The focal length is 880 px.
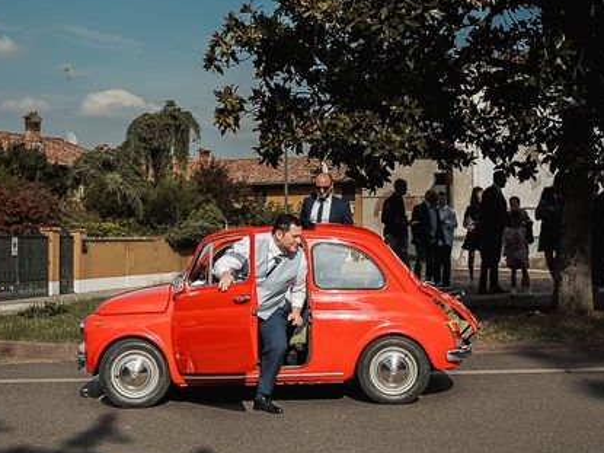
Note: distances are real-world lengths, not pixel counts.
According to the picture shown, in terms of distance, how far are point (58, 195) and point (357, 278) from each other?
37.2 m

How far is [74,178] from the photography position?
40652 millimetres

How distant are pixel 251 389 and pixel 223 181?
3648cm

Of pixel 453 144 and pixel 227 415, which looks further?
pixel 453 144

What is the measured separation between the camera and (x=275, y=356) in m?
7.30

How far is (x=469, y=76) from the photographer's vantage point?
13027mm

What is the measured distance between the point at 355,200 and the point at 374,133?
4742cm

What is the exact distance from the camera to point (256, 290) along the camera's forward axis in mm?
7376

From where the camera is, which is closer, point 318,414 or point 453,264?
point 318,414

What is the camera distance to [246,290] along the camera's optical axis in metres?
7.40

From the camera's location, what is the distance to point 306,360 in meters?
7.60

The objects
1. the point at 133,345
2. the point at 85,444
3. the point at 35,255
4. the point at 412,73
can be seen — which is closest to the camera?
the point at 85,444

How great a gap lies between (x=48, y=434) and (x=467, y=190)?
37.0 metres

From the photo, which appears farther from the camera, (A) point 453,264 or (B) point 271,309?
(A) point 453,264

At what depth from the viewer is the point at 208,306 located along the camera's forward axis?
746cm

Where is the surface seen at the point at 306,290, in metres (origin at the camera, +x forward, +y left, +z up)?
(7.53, -0.04, -0.55)

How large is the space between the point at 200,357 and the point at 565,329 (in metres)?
5.80

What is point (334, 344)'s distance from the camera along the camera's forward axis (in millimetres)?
7554

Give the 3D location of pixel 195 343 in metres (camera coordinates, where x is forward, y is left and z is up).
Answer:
(7.45, 0.90, -0.98)

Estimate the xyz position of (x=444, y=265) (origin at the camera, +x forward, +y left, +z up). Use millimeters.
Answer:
(16336, -2642, -725)

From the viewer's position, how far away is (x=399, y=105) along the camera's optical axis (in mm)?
11600

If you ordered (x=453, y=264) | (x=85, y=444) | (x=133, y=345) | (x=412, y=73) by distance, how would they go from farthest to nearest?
(x=453, y=264)
(x=412, y=73)
(x=133, y=345)
(x=85, y=444)

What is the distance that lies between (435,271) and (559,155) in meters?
4.92
